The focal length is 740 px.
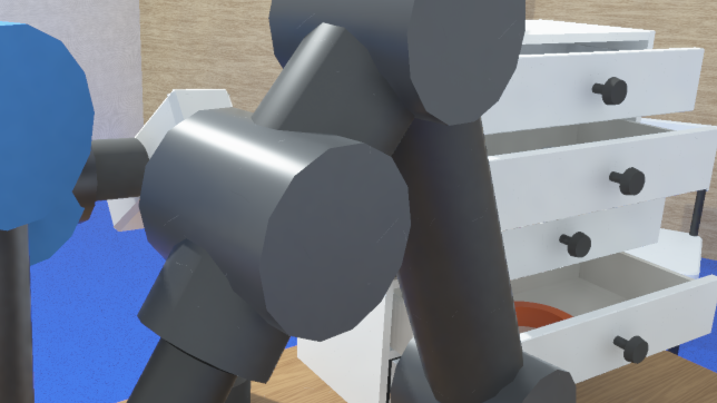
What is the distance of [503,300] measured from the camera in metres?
0.46

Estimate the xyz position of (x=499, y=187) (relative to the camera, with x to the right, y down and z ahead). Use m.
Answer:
(0.123, -0.012, 0.654)

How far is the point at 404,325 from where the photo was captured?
769 millimetres

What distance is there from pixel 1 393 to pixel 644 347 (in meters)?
0.59

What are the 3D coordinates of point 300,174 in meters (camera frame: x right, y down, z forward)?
(-0.023, -0.011, 0.292)

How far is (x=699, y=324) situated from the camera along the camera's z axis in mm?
849

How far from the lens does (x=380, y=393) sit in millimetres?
796

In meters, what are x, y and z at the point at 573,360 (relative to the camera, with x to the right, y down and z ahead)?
(0.208, 0.153, 0.731)

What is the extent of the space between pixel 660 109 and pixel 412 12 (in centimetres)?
58.1

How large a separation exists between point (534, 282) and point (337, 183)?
0.69 m

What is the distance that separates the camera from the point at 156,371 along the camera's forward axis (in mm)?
325

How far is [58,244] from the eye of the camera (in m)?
0.50

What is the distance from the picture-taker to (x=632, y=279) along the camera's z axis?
932mm

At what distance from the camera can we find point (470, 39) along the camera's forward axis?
13.70 inches

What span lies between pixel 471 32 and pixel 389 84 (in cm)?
4.7

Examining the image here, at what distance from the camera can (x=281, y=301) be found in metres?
0.30
